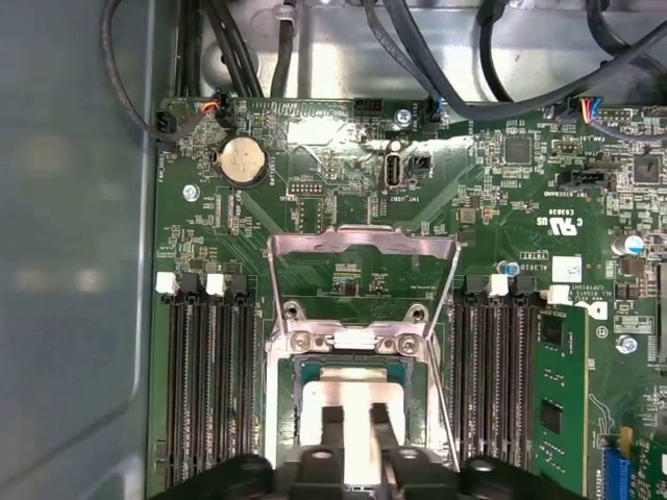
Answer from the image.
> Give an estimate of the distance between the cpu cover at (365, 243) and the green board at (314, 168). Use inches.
roughly 1.6 inches
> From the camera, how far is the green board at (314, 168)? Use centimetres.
roughly 18.6 centimetres
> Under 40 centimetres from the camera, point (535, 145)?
yep
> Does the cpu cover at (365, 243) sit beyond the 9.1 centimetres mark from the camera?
yep
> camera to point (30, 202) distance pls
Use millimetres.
roughly 114 millimetres
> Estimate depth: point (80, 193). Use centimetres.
roughly 13.6 centimetres
